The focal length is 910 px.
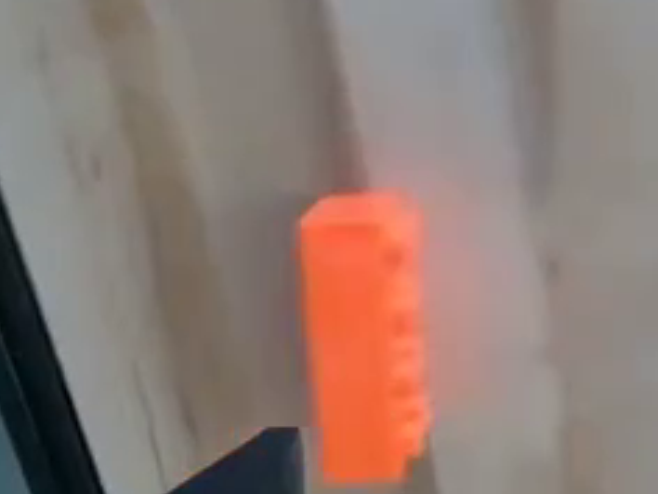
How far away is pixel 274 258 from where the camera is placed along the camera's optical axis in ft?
0.78

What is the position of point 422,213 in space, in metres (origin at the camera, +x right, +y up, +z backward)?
(0.024, 0.008, -0.229)

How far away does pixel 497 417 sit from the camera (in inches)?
9.38

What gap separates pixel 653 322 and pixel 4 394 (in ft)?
0.59

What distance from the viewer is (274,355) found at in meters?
0.24

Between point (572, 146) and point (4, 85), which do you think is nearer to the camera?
point (572, 146)

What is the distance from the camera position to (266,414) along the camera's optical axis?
24.9 centimetres

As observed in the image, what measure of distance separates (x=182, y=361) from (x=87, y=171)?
0.06m

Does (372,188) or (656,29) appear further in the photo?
(372,188)

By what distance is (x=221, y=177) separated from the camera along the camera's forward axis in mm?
236

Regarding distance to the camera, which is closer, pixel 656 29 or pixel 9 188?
pixel 656 29

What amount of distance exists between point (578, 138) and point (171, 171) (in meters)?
0.10

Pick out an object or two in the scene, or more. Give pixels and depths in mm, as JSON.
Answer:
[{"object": "red-orange block", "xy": [366, 333], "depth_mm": 205}]

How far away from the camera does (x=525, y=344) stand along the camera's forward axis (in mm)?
232

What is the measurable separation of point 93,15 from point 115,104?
0.071ft

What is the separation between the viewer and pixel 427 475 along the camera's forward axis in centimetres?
24.6

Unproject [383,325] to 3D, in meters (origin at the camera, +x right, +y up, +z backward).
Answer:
(0.013, -0.018, -0.204)

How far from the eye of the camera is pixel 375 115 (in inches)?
8.88
